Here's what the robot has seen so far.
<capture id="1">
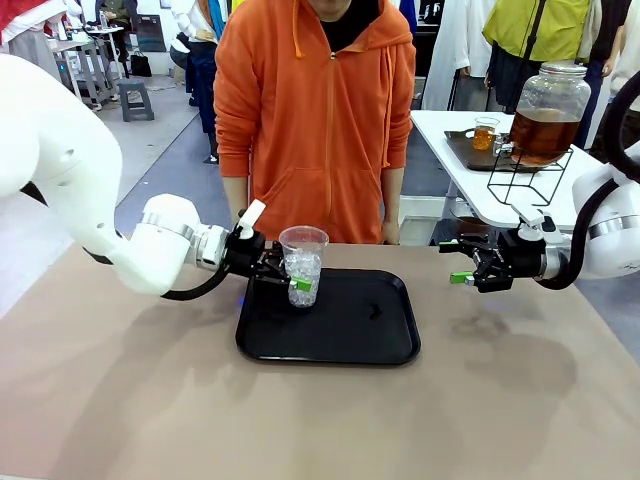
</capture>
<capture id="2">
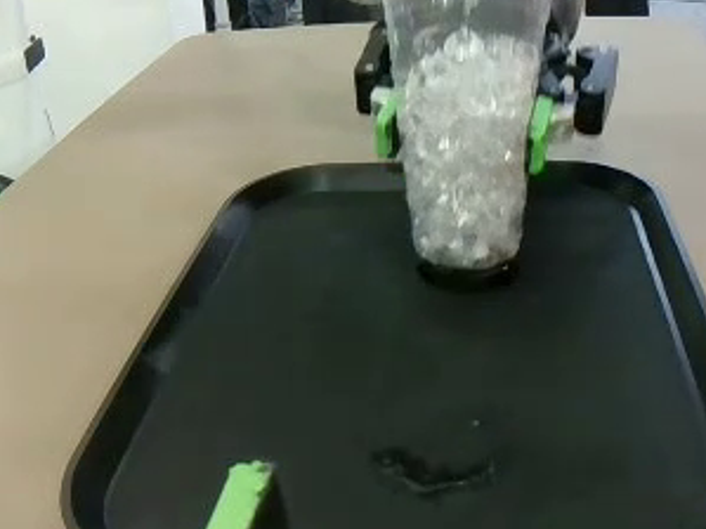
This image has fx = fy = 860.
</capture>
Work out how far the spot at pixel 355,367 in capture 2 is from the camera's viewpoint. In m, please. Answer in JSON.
{"answer_m": 0.367}

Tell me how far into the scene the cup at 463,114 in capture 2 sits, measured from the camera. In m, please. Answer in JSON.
{"answer_m": 0.370}

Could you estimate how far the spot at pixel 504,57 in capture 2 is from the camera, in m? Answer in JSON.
{"answer_m": 0.357}

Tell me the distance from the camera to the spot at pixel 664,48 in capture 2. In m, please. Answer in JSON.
{"answer_m": 0.747}

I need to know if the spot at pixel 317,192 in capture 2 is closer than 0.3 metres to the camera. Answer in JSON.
{"answer": false}

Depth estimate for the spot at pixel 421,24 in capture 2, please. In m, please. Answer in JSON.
{"answer_m": 0.355}

